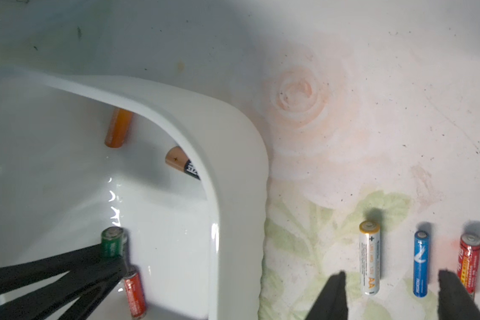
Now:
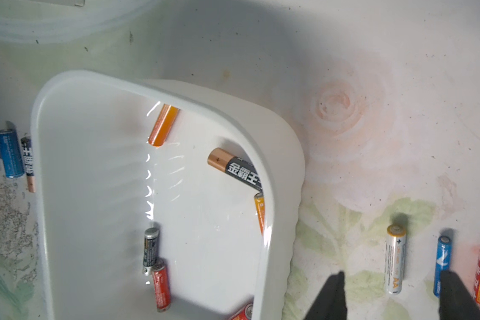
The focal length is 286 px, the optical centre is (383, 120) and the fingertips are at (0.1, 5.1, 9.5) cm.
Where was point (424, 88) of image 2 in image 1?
[390, 70]
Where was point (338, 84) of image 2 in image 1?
[298, 71]
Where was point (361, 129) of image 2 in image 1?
[325, 119]
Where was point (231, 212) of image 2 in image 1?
[196, 214]
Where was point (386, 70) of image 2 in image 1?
[348, 53]
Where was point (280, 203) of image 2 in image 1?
[230, 203]
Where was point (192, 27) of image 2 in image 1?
[141, 17]
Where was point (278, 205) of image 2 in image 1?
[228, 205]
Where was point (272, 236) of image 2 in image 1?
[221, 239]
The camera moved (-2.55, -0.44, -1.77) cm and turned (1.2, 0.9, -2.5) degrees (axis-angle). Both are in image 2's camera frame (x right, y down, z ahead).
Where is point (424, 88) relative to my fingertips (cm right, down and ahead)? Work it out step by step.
Match in image 1: (390, 70)
Lens distortion: small
Corrected for the turn = (390, 70) rotated by (-1.2, -0.9, 2.5) degrees = (388, 76)
Disparity in x = 388 - 424 = -36 px
Pixels from centre = 388 - 383 = 5 px
Depth = (focal length * move right - pixels from centre * move ahead) / disparity = (286 * (-2.55) - 5 * (-1.77)) / (-36) = (-729.3 - (-8.85)) / (-36) = -720.45 / (-36) = 20.0 cm
Right of the camera = (x - centre x) * depth / focal length = (424 - 383) * 20.0 / 286 = 2.9 cm
Down from the camera = (y - centre y) * depth / focal length = (88 - 120) * 20.0 / 286 = -2.2 cm
From the fingertips = (right, down, depth) - fingertips = (2.9, -2.2, 20.0) - (0.1, 5.1, 9.5) = (2.8, -7.3, 10.5) cm
Between the fingers? no
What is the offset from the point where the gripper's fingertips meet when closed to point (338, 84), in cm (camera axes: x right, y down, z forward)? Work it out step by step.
Match in image 1: (298, 71)
Lens distortion: small
Corrected for the turn = (298, 71) rotated by (-1.2, -0.9, 2.5) degrees = (295, 73)
Disparity in x = 295 - 338 = -43 px
Pixels from centre = 295 - 383 = -88 px
Depth = (focal length * move right - pixels from centre * move ahead) / disparity = (286 * (-2.55) - (-88) * (-1.77)) / (-43) = (-729.3 - 155.76) / (-43) = -885.06 / (-43) = 20.6 cm
Right of the camera: about -3.2 cm
Down from the camera: about -2.4 cm
From the fingertips = (right, down, depth) - fingertips = (-3.2, -2.4, 20.6) - (0.1, 5.1, 9.5) = (-3.3, -7.5, 11.1) cm
Between the fingers? no
